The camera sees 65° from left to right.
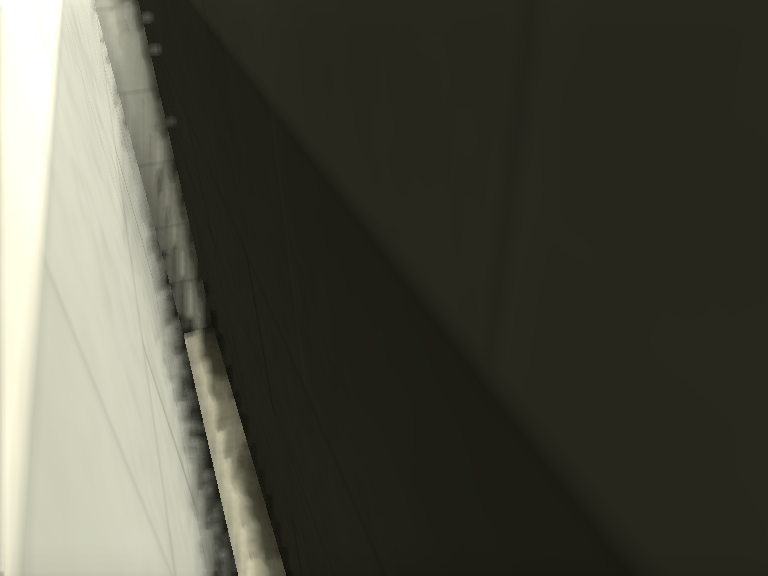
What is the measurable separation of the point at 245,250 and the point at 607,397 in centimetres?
49.7

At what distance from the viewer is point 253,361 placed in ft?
2.60

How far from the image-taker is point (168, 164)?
68.10 inches

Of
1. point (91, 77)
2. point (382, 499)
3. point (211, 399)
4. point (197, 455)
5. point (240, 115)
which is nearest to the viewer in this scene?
point (382, 499)

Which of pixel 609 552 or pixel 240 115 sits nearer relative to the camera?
pixel 609 552

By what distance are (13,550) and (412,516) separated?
0.506 ft

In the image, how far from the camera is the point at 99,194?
1.382ft

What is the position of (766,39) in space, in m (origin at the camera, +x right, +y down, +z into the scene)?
(0.039, -0.025, 0.062)

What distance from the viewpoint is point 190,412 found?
1.02 metres

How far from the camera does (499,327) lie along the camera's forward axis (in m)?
0.13

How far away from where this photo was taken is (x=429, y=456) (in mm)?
198

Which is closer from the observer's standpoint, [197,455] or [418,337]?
[418,337]

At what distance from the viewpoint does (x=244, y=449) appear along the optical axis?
1654 millimetres

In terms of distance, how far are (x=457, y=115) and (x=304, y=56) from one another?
0.12 m

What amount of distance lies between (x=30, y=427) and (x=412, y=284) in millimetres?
101

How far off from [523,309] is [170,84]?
42.62 inches

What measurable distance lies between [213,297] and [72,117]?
1146 millimetres

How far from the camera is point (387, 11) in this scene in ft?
0.48

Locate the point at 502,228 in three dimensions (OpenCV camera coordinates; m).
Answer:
(0.023, -0.012, 0.120)

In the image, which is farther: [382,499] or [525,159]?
[382,499]

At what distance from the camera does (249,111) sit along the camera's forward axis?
365mm

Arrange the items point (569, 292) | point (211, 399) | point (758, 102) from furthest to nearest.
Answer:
1. point (211, 399)
2. point (569, 292)
3. point (758, 102)

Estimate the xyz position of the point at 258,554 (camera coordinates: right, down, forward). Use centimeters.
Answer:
(-29.0, 61.6, 140.6)
